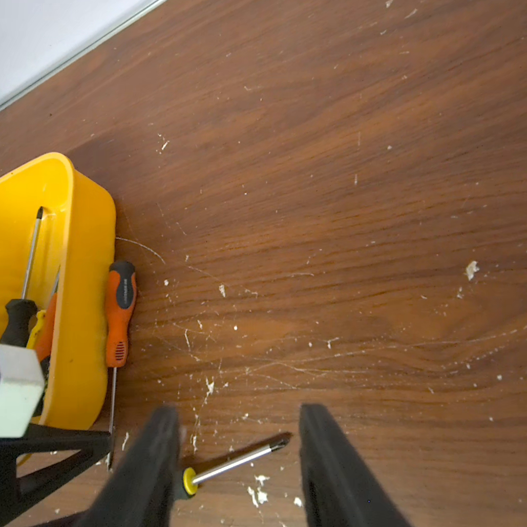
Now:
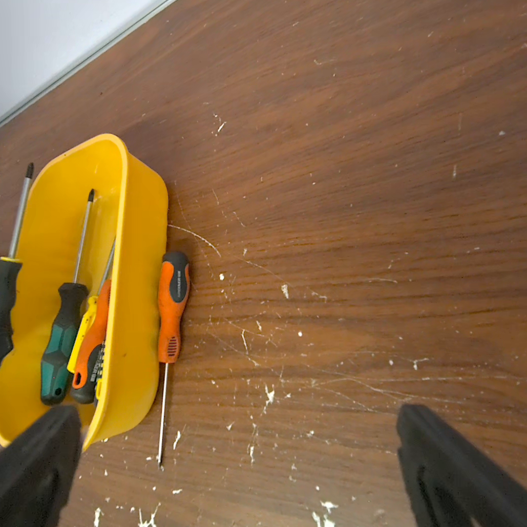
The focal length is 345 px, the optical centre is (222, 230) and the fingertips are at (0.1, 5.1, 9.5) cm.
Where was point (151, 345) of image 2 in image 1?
[99, 352]
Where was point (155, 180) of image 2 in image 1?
[102, 196]
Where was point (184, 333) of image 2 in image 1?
[131, 338]
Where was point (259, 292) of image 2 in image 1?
[200, 293]
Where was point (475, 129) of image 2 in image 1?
[370, 144]
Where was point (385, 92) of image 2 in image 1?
[301, 114]
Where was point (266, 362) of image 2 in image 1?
[206, 356]
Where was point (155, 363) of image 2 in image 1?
[103, 368]
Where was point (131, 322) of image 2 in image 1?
[78, 330]
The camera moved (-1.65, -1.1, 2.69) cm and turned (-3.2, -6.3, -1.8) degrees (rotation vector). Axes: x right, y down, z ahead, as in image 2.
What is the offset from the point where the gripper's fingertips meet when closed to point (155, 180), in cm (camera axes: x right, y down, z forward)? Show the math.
Same point in image 1: (102, 196)
Lens distortion: small, but non-square pixels can throw off triangulation
Estimated depth ≈ 32.7 cm
Right of the camera ≈ -6.4 cm
Down from the camera ≈ -4.4 cm
Offset = (right, down, depth) − fingertips = (-6.4, -4.4, 32.7) − (0.1, 5.1, 9.5) = (-6.5, -9.5, 23.2) cm
Between the fingers? no
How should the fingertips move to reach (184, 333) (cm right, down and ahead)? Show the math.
Same point in image 1: (131, 338)
Lens distortion: small
With the camera's turn undone = (131, 338) rotated by (3.2, 6.3, 1.8) degrees = (169, 313)
Shift in y = 313 − 333 = -20 px
Pixels from centre = 313 − 230 = 83 px
Depth = (focal length × move down − pixels from centre × move ahead) / shift = (345 × (-1.1) − 83 × 2.69) / (-20) = (-379.5 − 223.27) / (-20) = -602.77 / (-20) = 30.1 cm
Right of the camera ≈ -3.4 cm
Down from the camera ≈ 8.5 cm
Offset = (right, down, depth) − fingertips = (-3.4, 8.5, 30.1) − (0.1, 5.1, 9.5) = (-3.5, 3.4, 20.6) cm
Between the fingers? no
